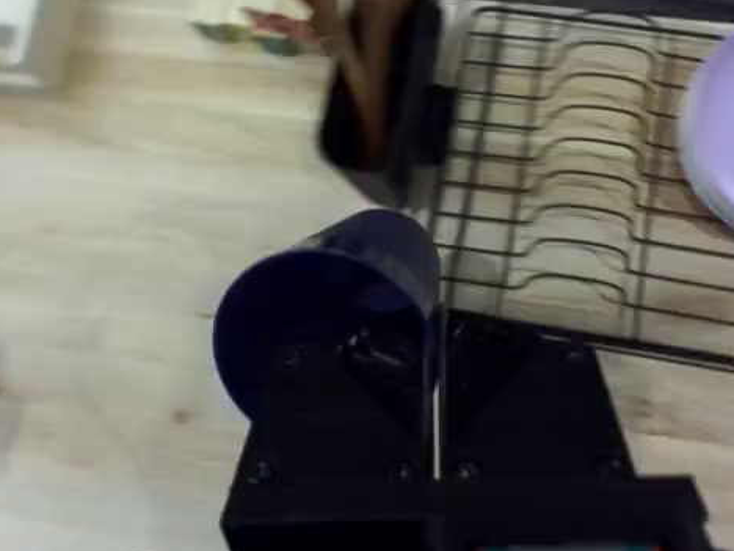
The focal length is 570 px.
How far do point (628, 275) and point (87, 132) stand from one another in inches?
19.55

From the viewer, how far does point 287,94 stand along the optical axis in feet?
1.729

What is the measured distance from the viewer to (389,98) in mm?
404

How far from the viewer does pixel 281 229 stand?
51.0 cm

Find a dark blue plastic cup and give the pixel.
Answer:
(330, 314)

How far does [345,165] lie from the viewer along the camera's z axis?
40.9 centimetres

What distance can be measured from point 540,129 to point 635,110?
0.274 feet

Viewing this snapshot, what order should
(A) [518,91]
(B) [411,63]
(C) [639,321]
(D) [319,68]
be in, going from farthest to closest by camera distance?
(D) [319,68], (A) [518,91], (C) [639,321], (B) [411,63]

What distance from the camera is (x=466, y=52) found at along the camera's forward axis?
0.502 m

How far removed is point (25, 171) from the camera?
55.6cm

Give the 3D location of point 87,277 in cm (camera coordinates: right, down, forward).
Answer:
(-24.3, 0.1, 53.0)

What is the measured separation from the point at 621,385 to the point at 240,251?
1.108 ft

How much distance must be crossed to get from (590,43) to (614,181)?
127 millimetres

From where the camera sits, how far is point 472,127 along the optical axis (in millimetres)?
491

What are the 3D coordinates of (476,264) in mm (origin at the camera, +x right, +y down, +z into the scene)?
(92, -9, 475)

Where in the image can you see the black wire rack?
(626,229)

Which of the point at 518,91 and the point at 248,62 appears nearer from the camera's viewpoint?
the point at 518,91

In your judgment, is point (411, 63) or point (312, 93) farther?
point (312, 93)

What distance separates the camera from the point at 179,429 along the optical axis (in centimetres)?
49.7
